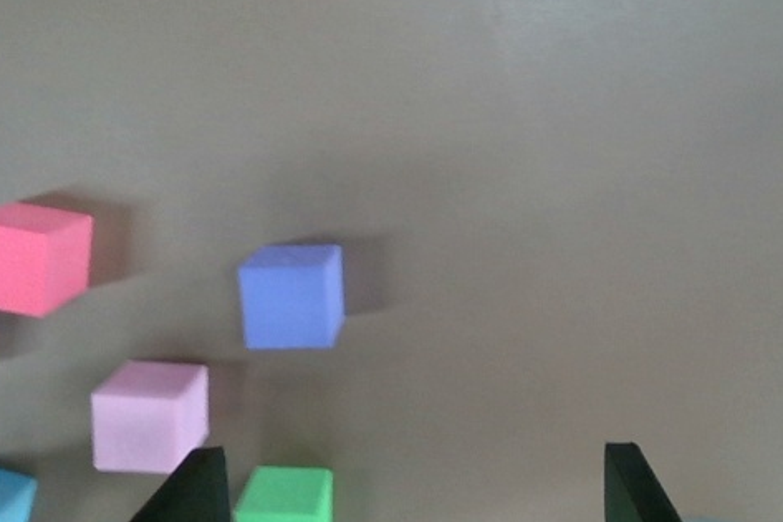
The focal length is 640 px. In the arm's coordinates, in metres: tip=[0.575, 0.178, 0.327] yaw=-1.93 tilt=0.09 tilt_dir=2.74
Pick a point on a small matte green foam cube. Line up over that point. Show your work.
Small matte green foam cube: at (283, 514)
Where the gripper would land: (442, 211)
Gap right in the image ≈ -0.121 m
Gap up in the image ≈ -0.218 m
Image right, in the arm's axes = (cos(yaw), sin(yaw)) = (cos(-1.93), sin(-1.93)) = (-0.352, -0.936)
Image up, in the arm's axes = (-sin(yaw), cos(yaw)) = (0.936, -0.352)
Move = gap right * image right + gap up * image up = -0.121 * (-0.352, -0.936) + (-0.218) * (0.936, -0.352) = (-0.161, 0.190) m
Goal = tip + move = (0.575, 0.178) + (-0.161, 0.190) = (0.414, 0.368) m
Distance to move = sqrt((-0.161)^2 + 0.190^2) = 0.249 m
Lined up already (within 0.02 m)? 0.249 >= 0.02, so no
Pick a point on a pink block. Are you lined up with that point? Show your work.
Pink block: at (19, 254)
Where the gripper would land: (442, 211)
Gap right in the image ≈ -0.284 m
Gap up in the image ≈ -0.014 m
Image right, in the arm's axes = (cos(yaw), sin(yaw)) = (cos(-1.93), sin(-1.93)) = (-0.352, -0.936)
Image up, in the arm's axes = (-sin(yaw), cos(yaw)) = (0.936, -0.352)
Move = gap right * image right + gap up * image up = -0.284 * (-0.352, -0.936) + (-0.014) * (0.936, -0.352) = (0.087, 0.271) m
Goal = tip + move = (0.575, 0.178) + (0.087, 0.271) = (0.662, 0.449) m
Distance to move = sqrt(0.087^2 + 0.271^2) = 0.285 m
Lined up (within 0.02 m)? 0.285 >= 0.02, so no
